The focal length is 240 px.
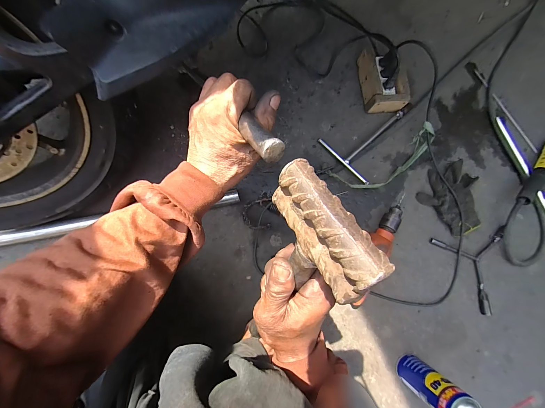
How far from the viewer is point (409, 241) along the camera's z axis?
1.937ft

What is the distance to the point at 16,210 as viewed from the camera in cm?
43.8

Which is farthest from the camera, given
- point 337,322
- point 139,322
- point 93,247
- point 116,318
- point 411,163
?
point 411,163

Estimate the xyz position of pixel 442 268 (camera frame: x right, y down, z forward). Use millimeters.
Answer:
(416, 158, 594)

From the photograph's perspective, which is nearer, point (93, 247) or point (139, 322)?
point (93, 247)

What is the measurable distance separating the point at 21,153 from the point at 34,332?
34.5cm

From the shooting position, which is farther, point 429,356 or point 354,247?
point 429,356

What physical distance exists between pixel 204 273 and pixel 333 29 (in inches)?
27.04

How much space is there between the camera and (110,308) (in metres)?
0.203

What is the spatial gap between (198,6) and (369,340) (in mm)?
672

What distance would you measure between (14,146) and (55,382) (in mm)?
364

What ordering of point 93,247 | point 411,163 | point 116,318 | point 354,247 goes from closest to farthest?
point 354,247, point 93,247, point 116,318, point 411,163

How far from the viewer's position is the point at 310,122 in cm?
61.0

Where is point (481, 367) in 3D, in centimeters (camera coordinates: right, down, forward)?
(49.3, 38.5, 57.4)

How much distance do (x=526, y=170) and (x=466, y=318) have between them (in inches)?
15.57

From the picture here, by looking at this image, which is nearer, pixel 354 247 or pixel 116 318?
pixel 354 247

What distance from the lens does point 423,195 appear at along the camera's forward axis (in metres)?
0.604

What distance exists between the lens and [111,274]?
19.6 centimetres

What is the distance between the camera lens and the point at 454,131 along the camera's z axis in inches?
25.05

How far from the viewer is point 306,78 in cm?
62.0

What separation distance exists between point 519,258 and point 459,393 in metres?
0.369

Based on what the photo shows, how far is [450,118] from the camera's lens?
63.6cm

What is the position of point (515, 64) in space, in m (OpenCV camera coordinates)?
(0.652, -0.375, 0.653)
